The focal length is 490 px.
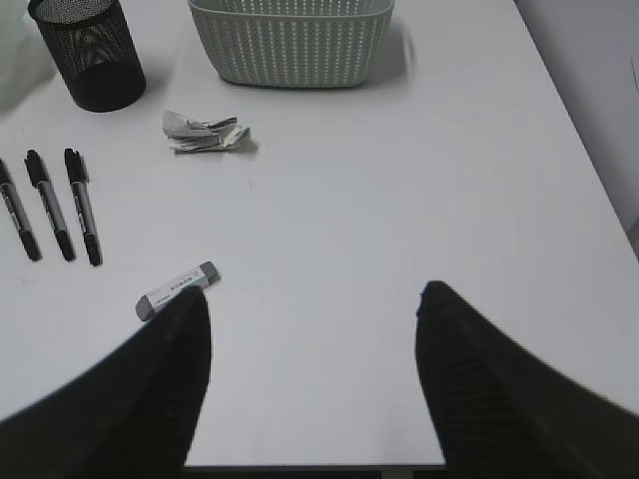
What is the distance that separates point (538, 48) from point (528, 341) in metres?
0.394

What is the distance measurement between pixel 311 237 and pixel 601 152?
0.297m

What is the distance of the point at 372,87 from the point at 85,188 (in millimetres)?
300

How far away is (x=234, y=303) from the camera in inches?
14.57

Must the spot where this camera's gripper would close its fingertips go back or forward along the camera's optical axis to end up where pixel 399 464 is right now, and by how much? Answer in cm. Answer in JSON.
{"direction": "forward", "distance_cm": 18.4}

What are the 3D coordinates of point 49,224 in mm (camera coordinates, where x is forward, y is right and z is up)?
(414, -227, -2)

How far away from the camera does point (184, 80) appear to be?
1.738 feet

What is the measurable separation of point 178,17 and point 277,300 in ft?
1.345

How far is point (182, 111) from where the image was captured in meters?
0.500

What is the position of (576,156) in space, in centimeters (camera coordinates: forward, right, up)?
(46.2, 23.8, 6.1)

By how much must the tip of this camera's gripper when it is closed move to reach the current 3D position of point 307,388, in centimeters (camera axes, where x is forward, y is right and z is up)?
(21.1, -0.8, -8.8)

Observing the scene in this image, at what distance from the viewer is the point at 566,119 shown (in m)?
0.493

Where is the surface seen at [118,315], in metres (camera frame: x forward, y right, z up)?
(0.364, -0.150, -0.070)

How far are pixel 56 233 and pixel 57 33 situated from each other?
18.0cm

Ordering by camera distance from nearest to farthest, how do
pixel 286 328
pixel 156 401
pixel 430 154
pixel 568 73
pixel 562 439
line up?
pixel 562 439
pixel 156 401
pixel 286 328
pixel 430 154
pixel 568 73

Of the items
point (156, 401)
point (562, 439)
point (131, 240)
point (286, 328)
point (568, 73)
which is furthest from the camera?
point (568, 73)

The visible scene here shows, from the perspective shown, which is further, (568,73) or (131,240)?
(568,73)

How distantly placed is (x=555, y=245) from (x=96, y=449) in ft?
1.329

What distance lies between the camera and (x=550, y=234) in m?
0.408

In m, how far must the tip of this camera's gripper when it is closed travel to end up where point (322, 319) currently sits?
0.246

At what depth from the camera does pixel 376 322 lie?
14.20 inches

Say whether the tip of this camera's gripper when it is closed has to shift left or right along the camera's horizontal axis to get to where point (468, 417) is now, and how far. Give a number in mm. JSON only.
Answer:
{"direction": "right", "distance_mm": 28}

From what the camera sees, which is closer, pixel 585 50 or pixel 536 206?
pixel 536 206

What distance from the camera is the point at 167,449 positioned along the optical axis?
8.9 cm

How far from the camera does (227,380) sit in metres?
0.336

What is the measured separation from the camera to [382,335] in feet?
1.165

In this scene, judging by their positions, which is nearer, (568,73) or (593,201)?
(593,201)
